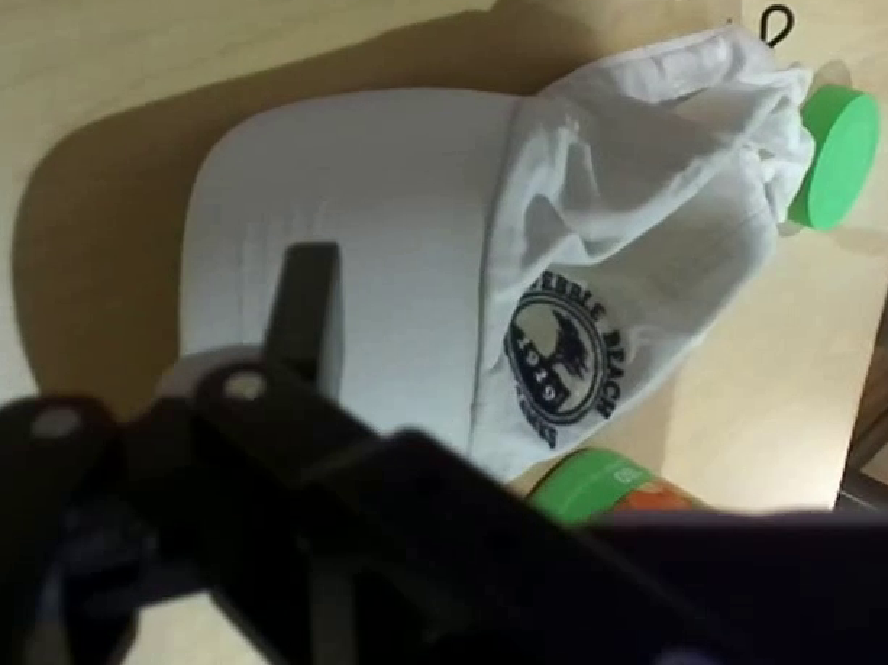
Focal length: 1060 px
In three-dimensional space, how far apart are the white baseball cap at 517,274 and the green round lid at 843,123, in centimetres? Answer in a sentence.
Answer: The real-world distance between the white baseball cap at 517,274 and the green round lid at 843,123 is approximately 28.2 centimeters.
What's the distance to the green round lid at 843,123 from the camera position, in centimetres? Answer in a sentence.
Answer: The picture puts the green round lid at 843,123 at a depth of 48.6 centimeters.
